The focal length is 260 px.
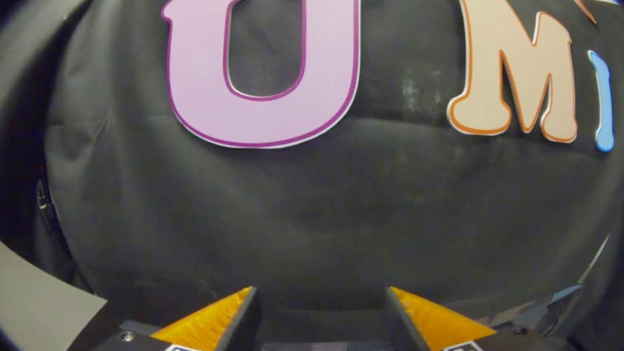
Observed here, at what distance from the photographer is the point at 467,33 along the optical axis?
210 millimetres

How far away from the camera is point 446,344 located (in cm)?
6.9

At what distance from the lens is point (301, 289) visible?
0.387 metres

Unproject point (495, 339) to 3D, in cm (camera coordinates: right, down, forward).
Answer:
(6.8, 7.0, 5.7)

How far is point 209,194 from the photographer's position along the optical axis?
0.358m

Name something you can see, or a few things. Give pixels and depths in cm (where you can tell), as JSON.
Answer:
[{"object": "washer", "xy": [322, 348]}, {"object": "wall", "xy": [322, 212], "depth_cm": 34.0}]

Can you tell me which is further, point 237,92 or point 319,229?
point 319,229

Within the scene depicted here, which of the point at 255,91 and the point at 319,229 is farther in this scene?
the point at 319,229

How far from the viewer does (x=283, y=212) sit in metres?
0.349

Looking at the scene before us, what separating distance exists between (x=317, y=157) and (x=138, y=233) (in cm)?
37.7

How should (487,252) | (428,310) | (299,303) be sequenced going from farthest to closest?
(299,303) > (487,252) > (428,310)

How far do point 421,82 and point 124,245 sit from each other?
607 mm

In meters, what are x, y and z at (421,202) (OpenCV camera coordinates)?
(0.147, 0.041, 0.318)

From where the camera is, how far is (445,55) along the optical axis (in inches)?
9.59

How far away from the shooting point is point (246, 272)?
391mm

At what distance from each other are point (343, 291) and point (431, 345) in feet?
1.110

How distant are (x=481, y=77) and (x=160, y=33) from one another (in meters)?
0.447

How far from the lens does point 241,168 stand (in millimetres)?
338
